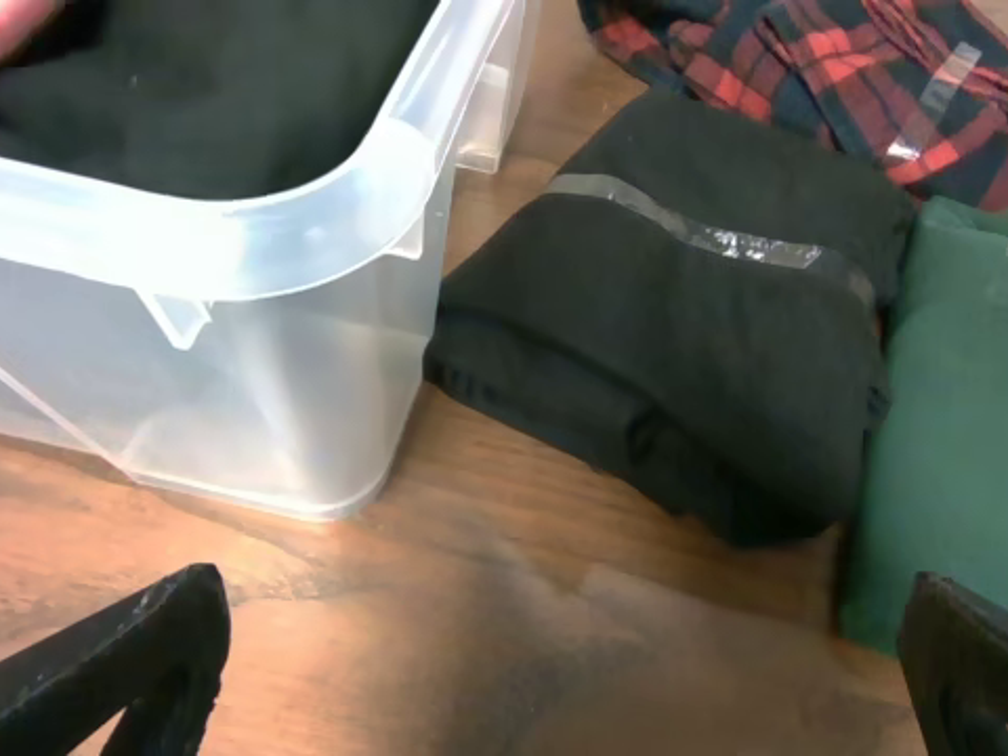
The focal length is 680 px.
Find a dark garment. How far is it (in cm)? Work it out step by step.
Position in the image: (679, 358)
Opposite edges: (519, 213), (885, 396)
Span in pixels = √((885 - 519)² + (396 - 213)²) = 409 px
True span ≈ 13.0 cm
Distance = focal length × true span / span in pixels = 680 × 13.0 / 409 = 21.6 cm
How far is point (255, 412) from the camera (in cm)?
14.9
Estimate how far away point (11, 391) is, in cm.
17.0
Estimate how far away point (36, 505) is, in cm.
19.4
